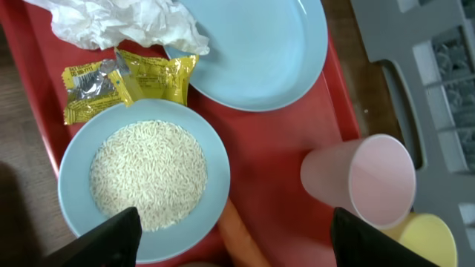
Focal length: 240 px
- In terms of the image's left and right, which way does the white tissue seen at (93, 23) go to reach the bowl seen at (165, 243)?
= right
- Along the horizontal axis of the image, is the red tray seen at (269, 138) left or right of the yellow crinkled wrapper seen at (154, 77)?
= right
- Relative to the photo, should the yellow crinkled wrapper seen at (154, 77) be pushed down or up so it arrives at the bowl seen at (165, 243)?
= down
- If the white tissue seen at (93, 23) stays put, does the red tray seen at (269, 138) need a nudge closer to the camera or farther from the camera to meet it?
= closer
